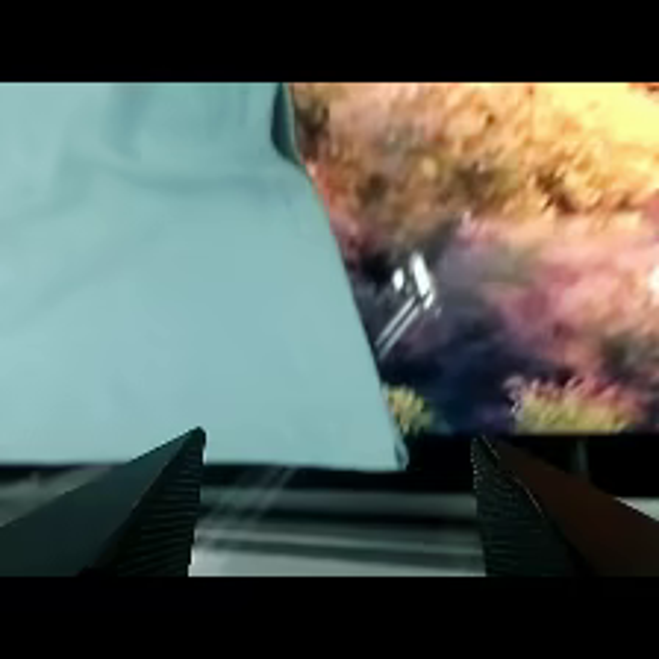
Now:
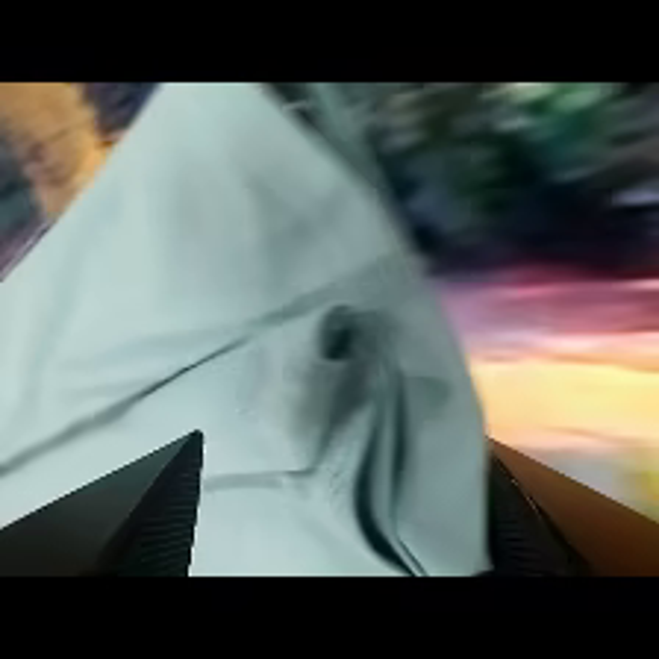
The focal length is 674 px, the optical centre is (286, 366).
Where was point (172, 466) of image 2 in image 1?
on the gripper
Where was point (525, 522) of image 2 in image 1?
on the gripper
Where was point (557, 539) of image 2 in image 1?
on the gripper
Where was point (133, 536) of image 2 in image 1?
on the gripper
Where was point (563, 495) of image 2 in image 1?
on the gripper
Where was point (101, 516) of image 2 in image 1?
on the gripper
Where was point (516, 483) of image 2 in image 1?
on the gripper
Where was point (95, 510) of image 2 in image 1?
on the gripper
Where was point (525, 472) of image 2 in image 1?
on the gripper
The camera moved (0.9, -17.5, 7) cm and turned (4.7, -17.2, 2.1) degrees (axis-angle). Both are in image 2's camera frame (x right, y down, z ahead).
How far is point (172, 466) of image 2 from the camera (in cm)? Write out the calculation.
Match in image 1: it moves with the camera, so can't triangulate
Depth: about 15.2 cm
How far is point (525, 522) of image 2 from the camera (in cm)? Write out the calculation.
Match in image 1: it moves with the camera, so can't triangulate
Depth: about 14.7 cm
